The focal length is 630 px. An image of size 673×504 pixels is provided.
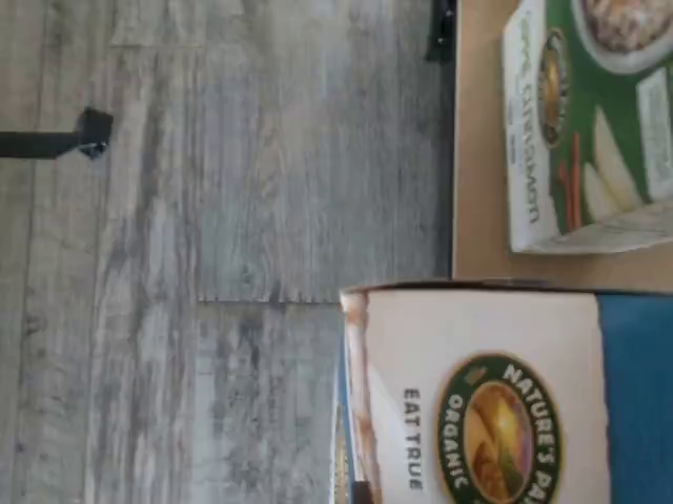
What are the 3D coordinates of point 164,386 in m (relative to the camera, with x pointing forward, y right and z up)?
(0.422, -0.120, -0.082)

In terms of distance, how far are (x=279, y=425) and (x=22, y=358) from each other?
0.581 feet

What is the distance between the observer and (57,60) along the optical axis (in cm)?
44.9

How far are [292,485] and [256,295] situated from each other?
4.99 inches

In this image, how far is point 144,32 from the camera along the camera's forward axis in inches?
17.71

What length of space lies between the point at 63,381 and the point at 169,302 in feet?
0.283

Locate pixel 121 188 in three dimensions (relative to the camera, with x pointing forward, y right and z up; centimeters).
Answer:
(43.8, -15.4, 5.2)

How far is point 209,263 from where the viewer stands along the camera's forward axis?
431mm

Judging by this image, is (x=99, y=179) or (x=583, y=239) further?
(x=99, y=179)

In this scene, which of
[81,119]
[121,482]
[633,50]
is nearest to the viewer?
[633,50]

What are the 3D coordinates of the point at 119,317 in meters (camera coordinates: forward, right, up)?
(0.428, -0.152, -0.036)

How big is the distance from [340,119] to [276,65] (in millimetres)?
59

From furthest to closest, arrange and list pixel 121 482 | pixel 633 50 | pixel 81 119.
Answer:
pixel 81 119
pixel 121 482
pixel 633 50

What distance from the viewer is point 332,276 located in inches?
16.94

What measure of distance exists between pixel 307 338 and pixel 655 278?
0.214 meters

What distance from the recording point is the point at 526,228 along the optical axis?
1.040 feet

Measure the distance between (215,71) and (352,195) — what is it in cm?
13.1

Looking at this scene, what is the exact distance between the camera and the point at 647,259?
35.0 cm

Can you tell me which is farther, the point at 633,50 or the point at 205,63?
the point at 205,63

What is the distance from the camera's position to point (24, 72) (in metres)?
0.449

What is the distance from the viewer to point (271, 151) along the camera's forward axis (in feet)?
1.443

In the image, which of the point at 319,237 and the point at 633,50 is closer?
the point at 633,50

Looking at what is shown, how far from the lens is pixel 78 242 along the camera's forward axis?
1.424ft
